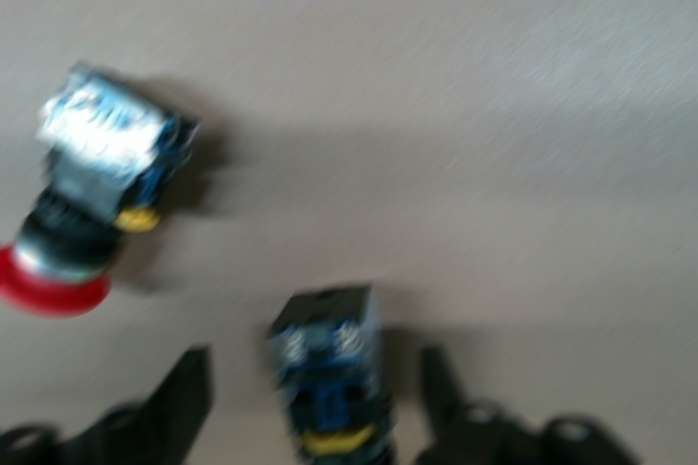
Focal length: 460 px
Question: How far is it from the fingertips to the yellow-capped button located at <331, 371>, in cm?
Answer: 3.0

